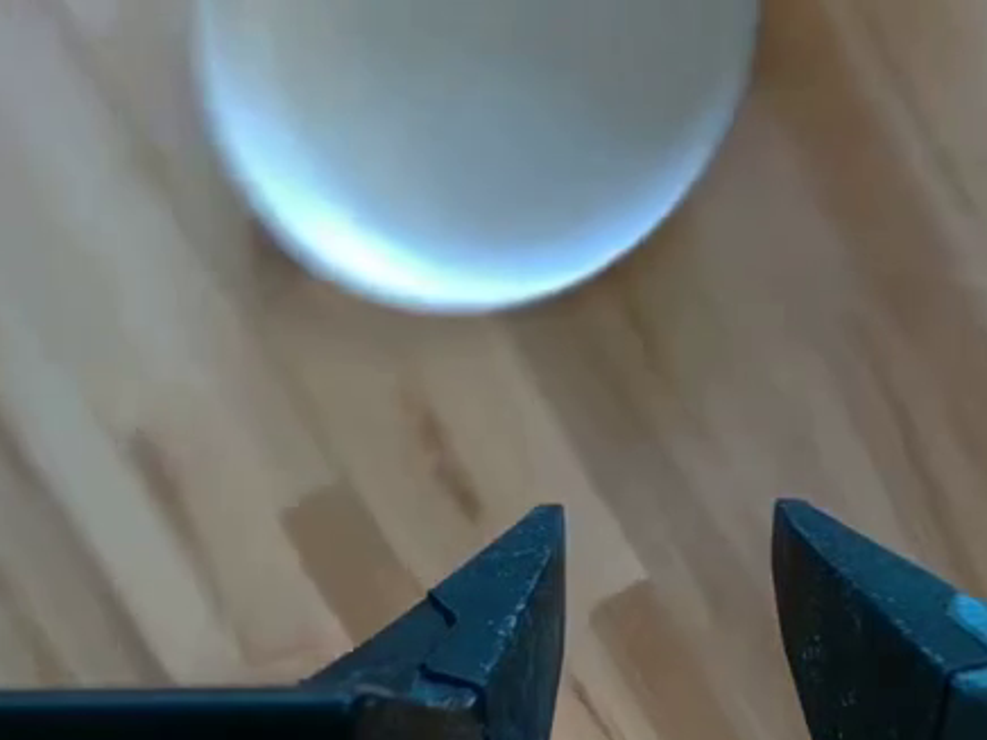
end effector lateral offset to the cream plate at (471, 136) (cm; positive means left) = 6
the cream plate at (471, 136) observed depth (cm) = 29
